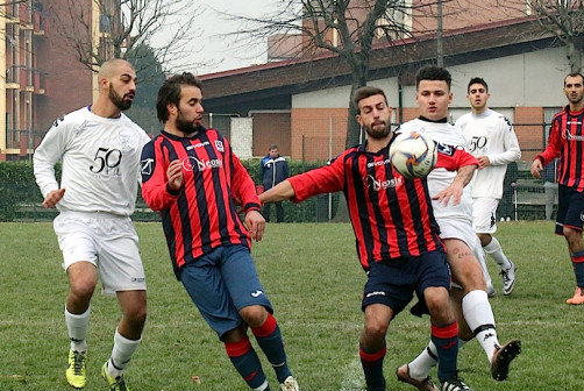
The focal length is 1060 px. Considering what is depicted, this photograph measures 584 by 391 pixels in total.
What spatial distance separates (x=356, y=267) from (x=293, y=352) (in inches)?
256

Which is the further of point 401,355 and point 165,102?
point 401,355

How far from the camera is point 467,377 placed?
279 inches

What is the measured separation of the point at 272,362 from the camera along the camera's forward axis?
623 cm

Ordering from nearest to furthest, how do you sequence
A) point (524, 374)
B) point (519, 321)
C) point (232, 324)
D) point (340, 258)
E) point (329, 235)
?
point (232, 324) < point (524, 374) < point (519, 321) < point (340, 258) < point (329, 235)

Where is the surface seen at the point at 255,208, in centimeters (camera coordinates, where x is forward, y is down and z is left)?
(628, 8, 22)

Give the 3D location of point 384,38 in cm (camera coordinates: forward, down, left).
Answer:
(3405, -505, -299)

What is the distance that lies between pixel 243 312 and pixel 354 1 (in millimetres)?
40602

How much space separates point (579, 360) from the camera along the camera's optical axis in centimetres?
762

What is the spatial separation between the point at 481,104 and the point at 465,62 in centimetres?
2494

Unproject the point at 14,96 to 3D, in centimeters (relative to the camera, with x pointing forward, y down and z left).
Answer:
(4818, -451, 1258)

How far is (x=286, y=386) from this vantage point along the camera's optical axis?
616cm

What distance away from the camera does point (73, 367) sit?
697 centimetres

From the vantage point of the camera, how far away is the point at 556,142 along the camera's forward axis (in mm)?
11184

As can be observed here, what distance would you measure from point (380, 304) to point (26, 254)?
11689 mm

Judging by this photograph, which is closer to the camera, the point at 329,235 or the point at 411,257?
the point at 411,257

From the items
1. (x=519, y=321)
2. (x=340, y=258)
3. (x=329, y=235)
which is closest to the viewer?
(x=519, y=321)

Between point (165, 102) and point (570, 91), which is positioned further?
point (570, 91)

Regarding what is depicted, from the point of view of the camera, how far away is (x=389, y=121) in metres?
6.26

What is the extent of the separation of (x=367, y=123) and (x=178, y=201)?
122 centimetres

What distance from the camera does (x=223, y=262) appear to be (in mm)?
6163

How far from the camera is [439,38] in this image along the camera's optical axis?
30.1m

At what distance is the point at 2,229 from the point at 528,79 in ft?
61.6
